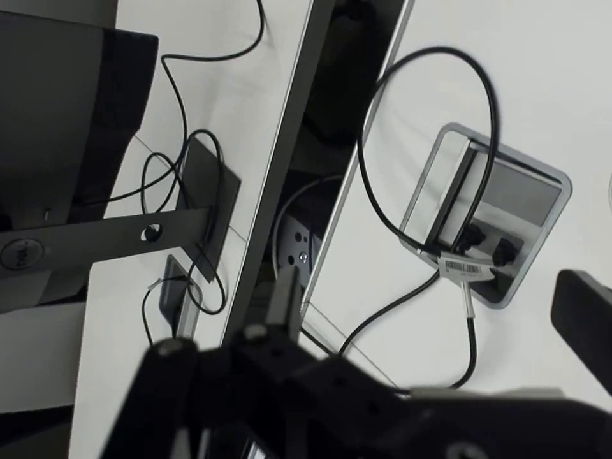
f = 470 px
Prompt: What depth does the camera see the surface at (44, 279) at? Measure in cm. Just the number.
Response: 88.2

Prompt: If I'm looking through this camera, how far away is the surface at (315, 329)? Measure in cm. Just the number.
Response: 73.1

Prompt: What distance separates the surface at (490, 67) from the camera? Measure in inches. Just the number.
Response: 18.9

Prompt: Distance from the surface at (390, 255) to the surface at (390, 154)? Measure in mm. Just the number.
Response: 131

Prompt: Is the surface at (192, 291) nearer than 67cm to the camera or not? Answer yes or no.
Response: No

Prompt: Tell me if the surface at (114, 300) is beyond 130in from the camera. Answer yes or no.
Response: No

